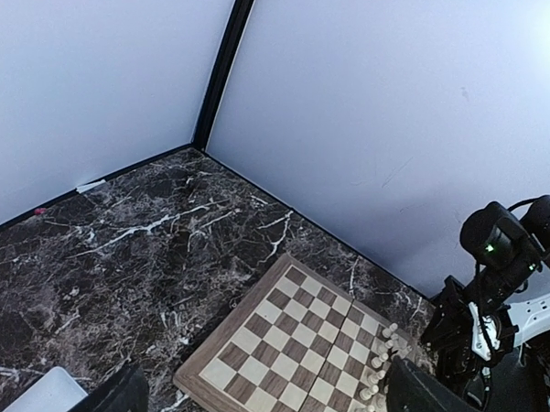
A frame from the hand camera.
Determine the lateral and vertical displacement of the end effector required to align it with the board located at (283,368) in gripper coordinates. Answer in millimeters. Move 25mm right and 236mm down.
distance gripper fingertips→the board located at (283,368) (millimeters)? 306mm away.
